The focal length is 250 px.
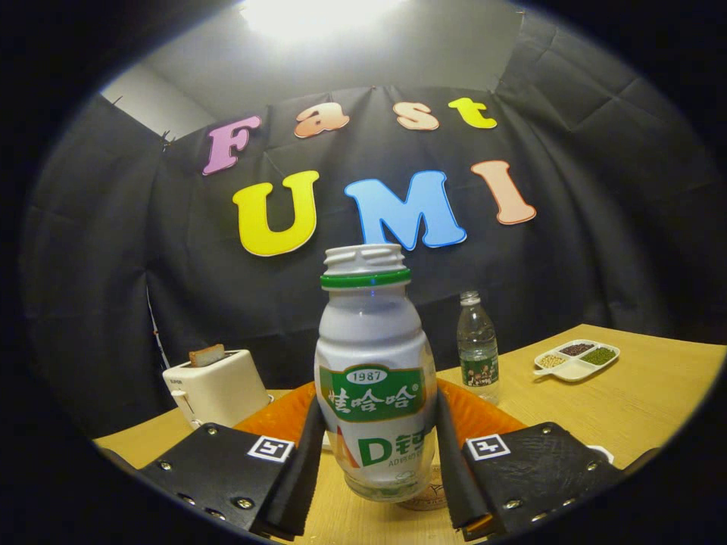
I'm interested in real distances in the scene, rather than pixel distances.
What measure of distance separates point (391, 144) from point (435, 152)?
0.164 m

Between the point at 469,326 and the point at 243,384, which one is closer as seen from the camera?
the point at 469,326

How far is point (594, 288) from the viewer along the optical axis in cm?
59.1

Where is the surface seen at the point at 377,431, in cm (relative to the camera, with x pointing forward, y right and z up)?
(8.6, 0.4, -7.8)

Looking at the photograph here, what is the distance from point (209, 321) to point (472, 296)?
77.0cm

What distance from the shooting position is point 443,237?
732mm

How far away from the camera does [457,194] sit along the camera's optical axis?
29.62 inches

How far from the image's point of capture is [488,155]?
0.766 metres

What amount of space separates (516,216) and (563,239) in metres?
0.208

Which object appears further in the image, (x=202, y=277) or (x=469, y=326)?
(x=202, y=277)

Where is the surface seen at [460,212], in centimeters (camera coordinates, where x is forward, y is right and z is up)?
(74.2, 30.9, 22.7)

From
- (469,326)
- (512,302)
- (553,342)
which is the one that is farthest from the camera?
(512,302)

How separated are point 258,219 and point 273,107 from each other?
0.714 meters

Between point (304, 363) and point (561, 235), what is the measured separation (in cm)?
99.4

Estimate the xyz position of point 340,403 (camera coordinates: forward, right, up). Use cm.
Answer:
(9.0, -1.1, -6.2)

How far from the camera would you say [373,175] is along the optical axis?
77.7cm

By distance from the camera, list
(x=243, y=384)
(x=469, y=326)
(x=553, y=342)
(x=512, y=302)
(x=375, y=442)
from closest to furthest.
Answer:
(x=375, y=442)
(x=469, y=326)
(x=243, y=384)
(x=553, y=342)
(x=512, y=302)

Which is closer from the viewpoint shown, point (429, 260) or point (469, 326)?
point (469, 326)

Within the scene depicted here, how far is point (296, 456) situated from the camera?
0.197ft

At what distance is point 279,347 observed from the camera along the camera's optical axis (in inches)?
26.83

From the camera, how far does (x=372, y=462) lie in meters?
0.085

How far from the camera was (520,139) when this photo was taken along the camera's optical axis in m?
0.736

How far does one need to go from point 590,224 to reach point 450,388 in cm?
93.0
